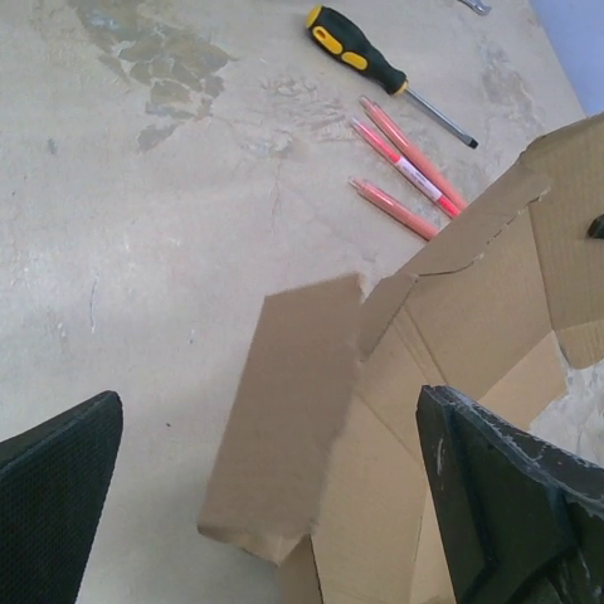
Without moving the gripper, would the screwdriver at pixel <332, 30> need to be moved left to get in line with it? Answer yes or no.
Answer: Yes
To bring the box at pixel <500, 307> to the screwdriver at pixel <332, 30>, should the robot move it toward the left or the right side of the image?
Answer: Left
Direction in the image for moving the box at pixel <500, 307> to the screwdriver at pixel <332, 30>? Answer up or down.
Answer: Up
